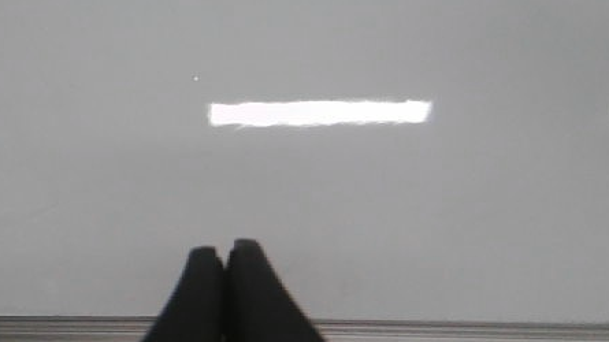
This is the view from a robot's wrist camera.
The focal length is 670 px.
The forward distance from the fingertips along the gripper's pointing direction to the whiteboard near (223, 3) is 26.4 centimetres.
